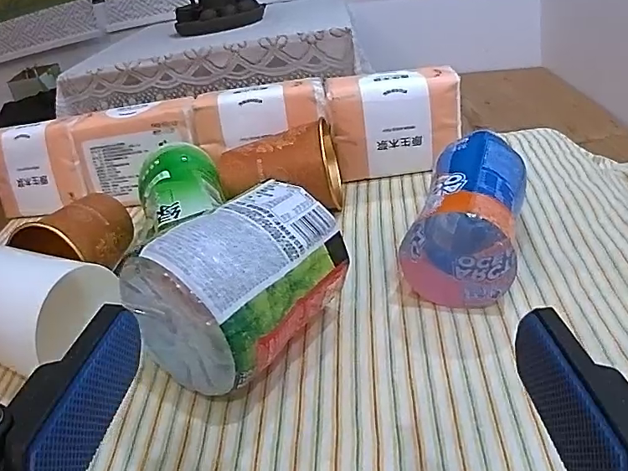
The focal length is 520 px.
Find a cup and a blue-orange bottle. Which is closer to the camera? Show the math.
Cup: at (302, 156), depth ≈ 38.5 cm
Blue-orange bottle: at (455, 254), depth ≈ 27.9 cm
Compare the depths: 27.9 < 38.5
Closer: blue-orange bottle
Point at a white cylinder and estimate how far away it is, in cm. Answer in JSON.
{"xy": [23, 307], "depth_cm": 22.3}
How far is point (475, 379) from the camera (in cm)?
24.1
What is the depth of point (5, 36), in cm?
173.8
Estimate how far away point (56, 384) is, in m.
0.079
